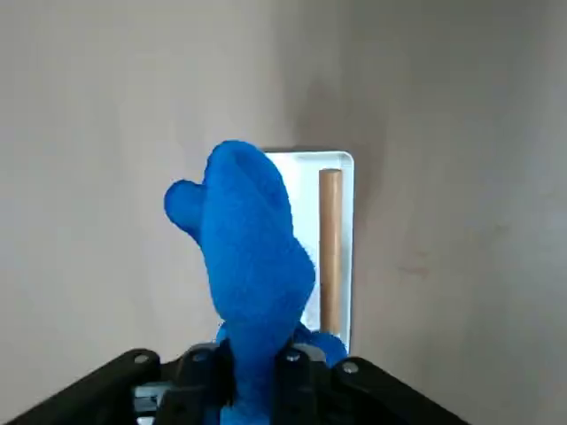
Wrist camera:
Determine the distance from pixel x=376, y=195 to pixel x=73, y=127. Give it in cm. A rough figure will do.
Answer:
29
As seen in the photo, which lies farther from the camera: pixel x=73, y=127 or pixel x=451, y=387?
Answer:
pixel x=451, y=387
Find the distance between pixel x=376, y=195 and the camera. Give it in cm. A rough figure will do.
Answer:
32
